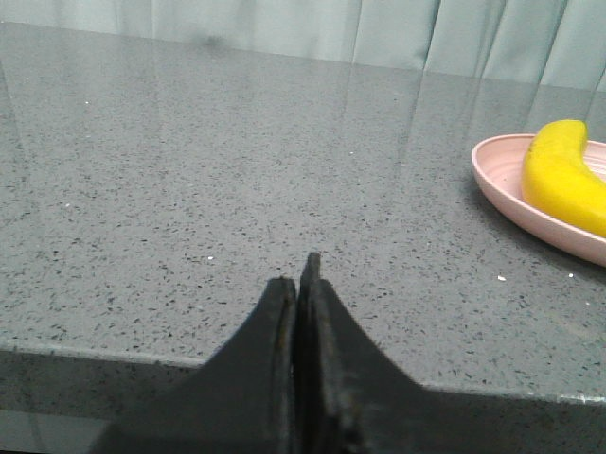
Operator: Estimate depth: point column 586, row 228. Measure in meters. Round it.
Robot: ~0.26 m
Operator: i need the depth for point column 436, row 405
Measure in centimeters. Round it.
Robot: ~7 cm
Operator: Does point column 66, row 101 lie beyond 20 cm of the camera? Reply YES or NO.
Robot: YES
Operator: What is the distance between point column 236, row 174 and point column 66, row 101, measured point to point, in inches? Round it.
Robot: ~8 in
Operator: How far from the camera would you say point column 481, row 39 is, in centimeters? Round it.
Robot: ~72 cm
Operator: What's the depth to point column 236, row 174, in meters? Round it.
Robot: ~0.34 m
